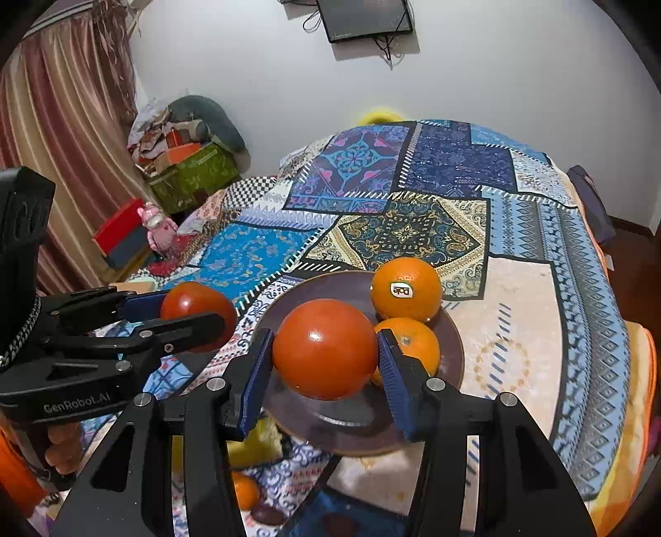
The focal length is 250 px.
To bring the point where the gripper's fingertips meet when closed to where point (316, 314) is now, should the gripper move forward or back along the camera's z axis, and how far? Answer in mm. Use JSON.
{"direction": "back", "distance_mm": 23}

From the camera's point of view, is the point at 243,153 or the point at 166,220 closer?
the point at 166,220

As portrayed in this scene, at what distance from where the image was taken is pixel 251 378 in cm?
8.1

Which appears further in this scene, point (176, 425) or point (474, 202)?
point (474, 202)

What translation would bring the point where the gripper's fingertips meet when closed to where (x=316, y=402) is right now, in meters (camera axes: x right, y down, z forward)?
(-0.006, 0.070, 0.065)

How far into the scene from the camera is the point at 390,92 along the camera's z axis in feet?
3.240

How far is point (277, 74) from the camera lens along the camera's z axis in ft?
3.464

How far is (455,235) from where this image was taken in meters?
0.311

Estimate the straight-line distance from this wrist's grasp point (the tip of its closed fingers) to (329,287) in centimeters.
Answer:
15.2

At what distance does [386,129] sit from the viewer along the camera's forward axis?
1.586 ft

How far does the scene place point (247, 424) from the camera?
67 mm

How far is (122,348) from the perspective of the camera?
3.23 inches

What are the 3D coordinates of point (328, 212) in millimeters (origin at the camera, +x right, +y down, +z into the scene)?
(10, -108, 436)

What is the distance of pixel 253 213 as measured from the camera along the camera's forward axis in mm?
494

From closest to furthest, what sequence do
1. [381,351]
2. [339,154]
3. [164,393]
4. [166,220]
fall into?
[381,351] → [164,393] → [339,154] → [166,220]

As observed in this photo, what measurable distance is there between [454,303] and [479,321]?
0.038m

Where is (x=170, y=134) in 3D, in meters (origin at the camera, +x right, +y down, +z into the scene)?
(-0.907, -0.826, 1.150)

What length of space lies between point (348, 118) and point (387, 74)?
1.076 feet

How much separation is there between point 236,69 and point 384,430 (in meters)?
1.683

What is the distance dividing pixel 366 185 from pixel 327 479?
42.8 cm

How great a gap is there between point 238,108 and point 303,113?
1.412 feet

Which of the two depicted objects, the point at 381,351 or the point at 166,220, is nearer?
the point at 381,351

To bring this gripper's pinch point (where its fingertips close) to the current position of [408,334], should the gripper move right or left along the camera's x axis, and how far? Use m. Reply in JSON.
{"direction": "right", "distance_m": 0.064}

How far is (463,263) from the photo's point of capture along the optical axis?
11.07 inches

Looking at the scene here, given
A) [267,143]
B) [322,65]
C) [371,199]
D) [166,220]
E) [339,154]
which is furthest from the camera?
[267,143]

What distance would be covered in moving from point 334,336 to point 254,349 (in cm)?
3.3

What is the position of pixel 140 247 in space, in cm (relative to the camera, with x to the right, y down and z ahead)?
(-75.3, -11.1, 85.7)
